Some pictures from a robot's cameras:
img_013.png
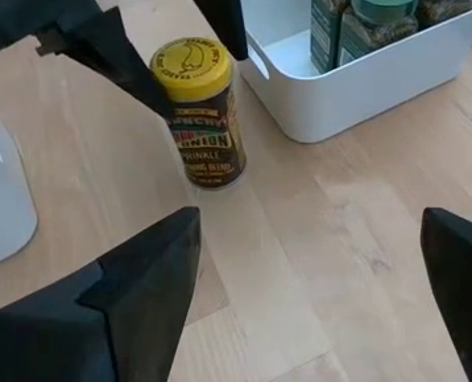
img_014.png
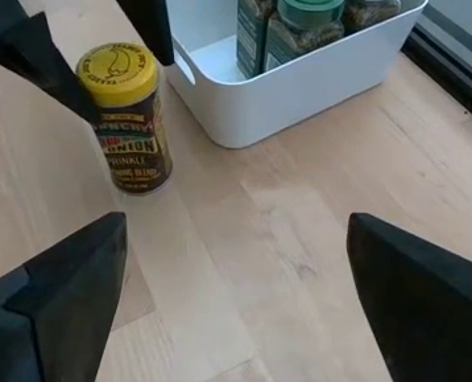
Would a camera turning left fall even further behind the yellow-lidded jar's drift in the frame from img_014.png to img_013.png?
yes

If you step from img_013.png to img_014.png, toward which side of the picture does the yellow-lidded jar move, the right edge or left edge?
left edge

